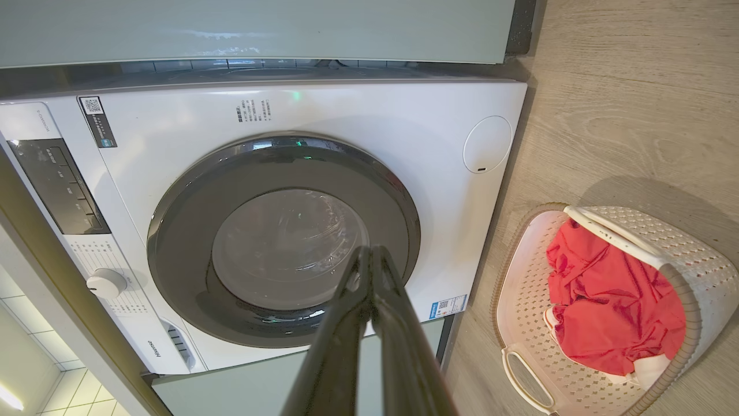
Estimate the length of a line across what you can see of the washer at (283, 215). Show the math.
True size ≈ 80.5 cm
Endpoints: (55, 231), (494, 202)
Size in pixels = sqrt((494 - 55)^2 + (231 - 202)^2) = 440 px
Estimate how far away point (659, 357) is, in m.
0.323
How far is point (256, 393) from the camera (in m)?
0.740
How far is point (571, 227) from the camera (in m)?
0.386
